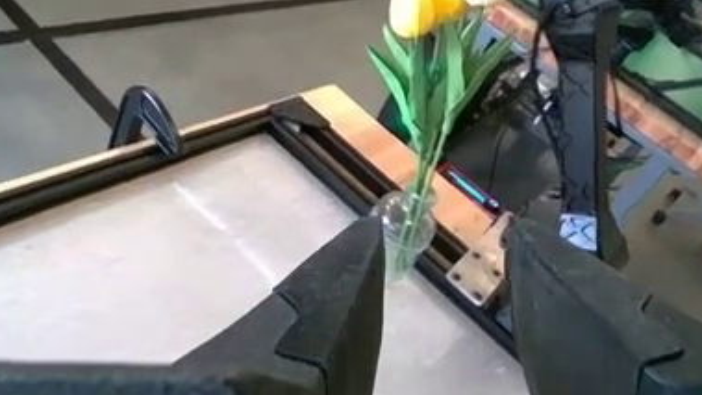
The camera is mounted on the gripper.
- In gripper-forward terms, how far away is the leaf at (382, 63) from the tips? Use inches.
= 15.9
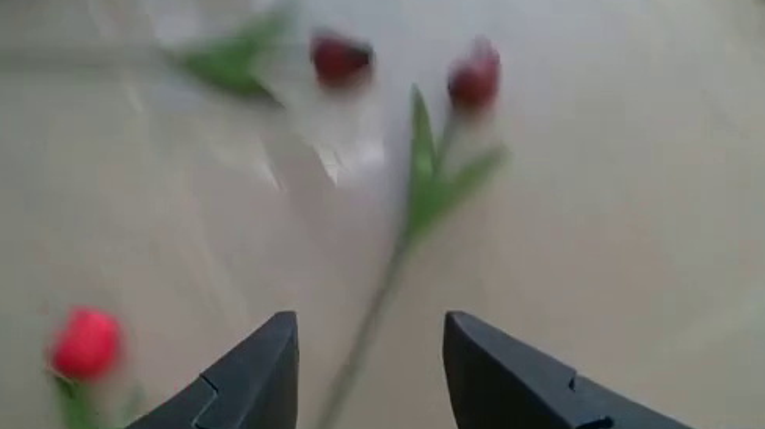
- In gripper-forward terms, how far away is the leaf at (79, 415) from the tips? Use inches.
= 6.9
